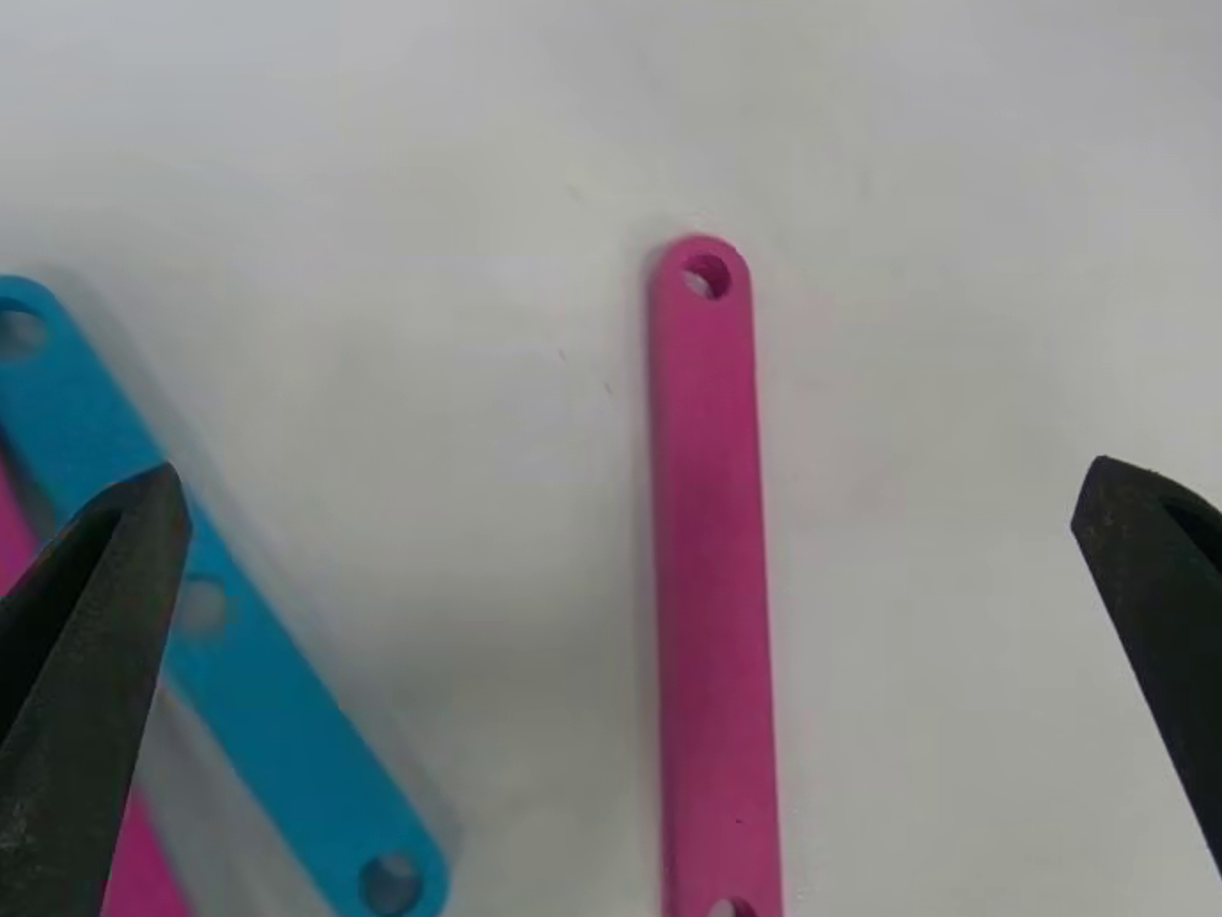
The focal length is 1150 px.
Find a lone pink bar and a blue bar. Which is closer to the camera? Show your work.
Lone pink bar: at (713, 607), depth: about 19.4 cm
Blue bar: at (211, 623), depth: about 17.4 cm
Depths: 17.4 < 19.4
Closer to the camera: blue bar
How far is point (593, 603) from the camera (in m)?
0.196
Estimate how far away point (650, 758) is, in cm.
19.3
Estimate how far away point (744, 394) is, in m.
0.205
